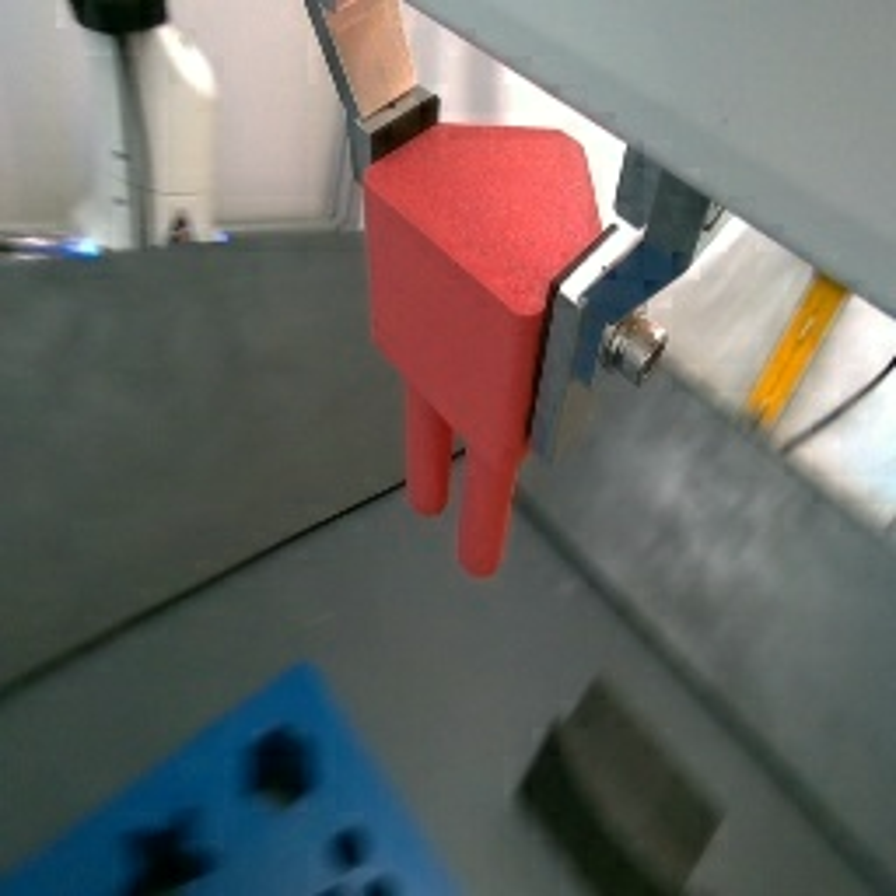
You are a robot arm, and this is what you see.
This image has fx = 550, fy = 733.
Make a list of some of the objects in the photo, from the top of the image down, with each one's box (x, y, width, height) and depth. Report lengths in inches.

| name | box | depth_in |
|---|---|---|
| blue board with holes | [0, 665, 458, 231] | 14.2 |
| dark gray block | [522, 682, 199, 214] | 17.3 |

